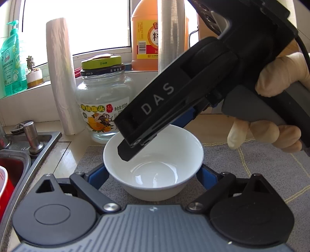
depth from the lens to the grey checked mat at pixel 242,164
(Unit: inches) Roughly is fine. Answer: 8 inches
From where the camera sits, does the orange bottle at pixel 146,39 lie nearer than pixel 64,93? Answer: no
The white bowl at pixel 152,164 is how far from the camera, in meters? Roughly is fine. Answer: 0.19 meters
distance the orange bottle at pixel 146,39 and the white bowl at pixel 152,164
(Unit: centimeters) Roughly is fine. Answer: 26 centimeters
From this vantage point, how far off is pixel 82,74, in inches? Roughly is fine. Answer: 8 inches
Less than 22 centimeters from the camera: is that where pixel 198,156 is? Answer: yes
